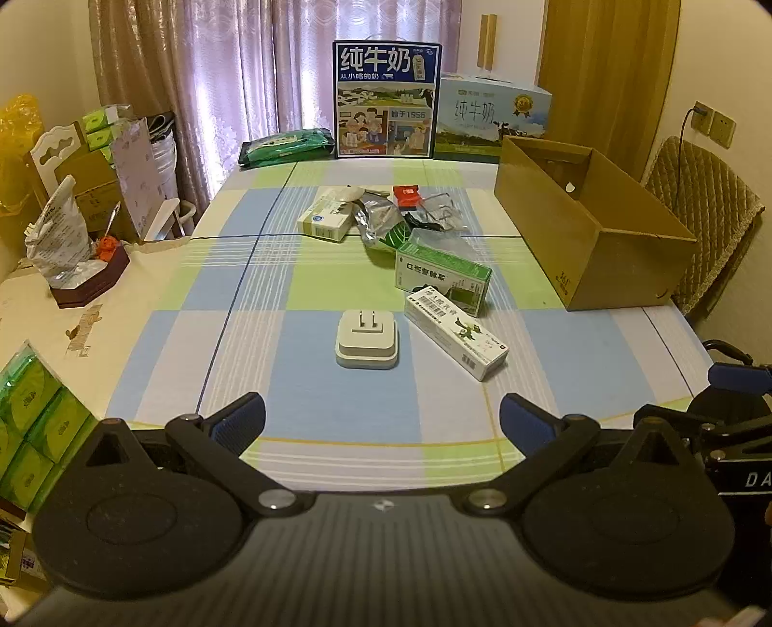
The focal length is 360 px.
To place the green pack at the green box @ x=443, y=270, would a person move it down or up in the picture?
A: up
B: down
=> B: down
Horizontally speaking, does the open cardboard box @ x=586, y=227 need to move left or right to be in the middle of the image?
A: left
B: right
=> A: left
To get the green pack to the long white medicine box @ x=456, y=339, which way does it have to go in the frame: down or up?
A: up
B: down
=> B: down
Is the small white box @ x=324, y=221 sitting left or right of the green box @ x=443, y=270 in the photo?
A: left
B: right
=> A: left
